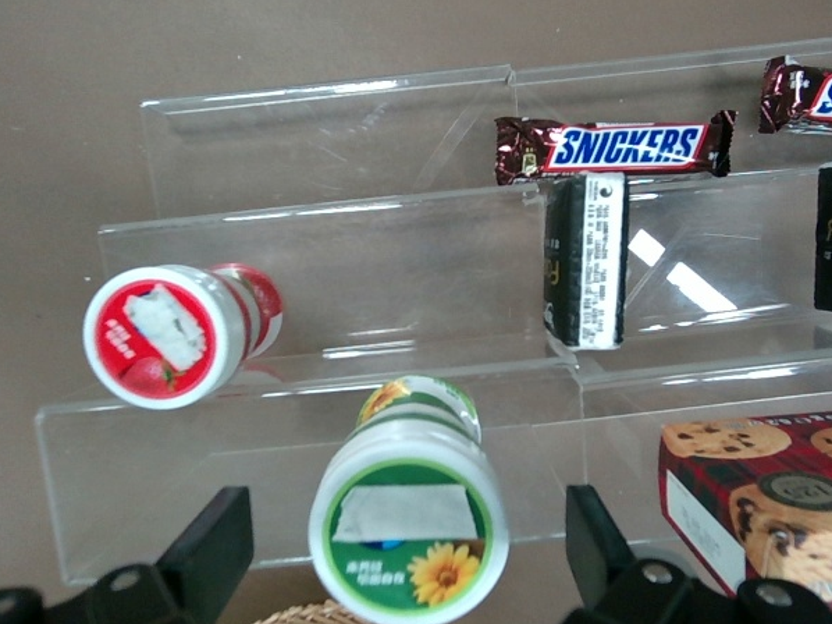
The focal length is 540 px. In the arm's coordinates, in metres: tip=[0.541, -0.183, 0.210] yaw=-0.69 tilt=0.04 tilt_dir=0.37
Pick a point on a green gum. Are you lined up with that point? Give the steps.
Green gum: at (408, 517)
Spot straight below the gripper: (411, 491)
Gap right in the image ≈ 0.000 m
Gap up in the image ≈ -0.001 m
Image right, in the arm's axes = (cos(yaw), sin(yaw)) = (cos(-0.69), sin(-0.69)) = (0.771, -0.637)
Image up, in the arm's axes = (-sin(yaw), cos(yaw)) = (0.637, 0.771)
Move = gap right × image right + gap up × image up = 0.000 × (0.771, -0.637) + (-0.001) × (0.637, 0.771) = (-0.001, -0.001) m
New position = tip + move = (0.541, -0.183) + (-0.001, -0.001) = (0.540, -0.184) m
Length of the move = √((-0.001)² + (-0.001)²) = 0.001 m
Lined up (within 0.02 m)? 0.001 < 0.02, so yes
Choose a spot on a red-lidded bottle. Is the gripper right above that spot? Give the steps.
Red-lidded bottle: at (166, 330)
Spot straight below the gripper: (411, 491)
Gap right in the image ≈ -0.092 m
Gap up in the image ≈ 0.042 m
Image right, in the arm's axes = (cos(yaw), sin(yaw)) = (cos(-0.69), sin(-0.69)) = (0.771, -0.637)
Image up, in the arm's axes = (-sin(yaw), cos(yaw)) = (0.637, 0.771)
Move = gap right × image right + gap up × image up = -0.092 × (0.771, -0.637) + 0.042 × (0.637, 0.771) = (-0.044, 0.091) m
New position = tip + move = (0.541, -0.183) + (-0.044, 0.091) = (0.497, -0.092) m
Length of the move = √((-0.044)² + 0.091²) = 0.101 m
Lined up (within 0.02 m)? 0.101 ≥ 0.02, so no
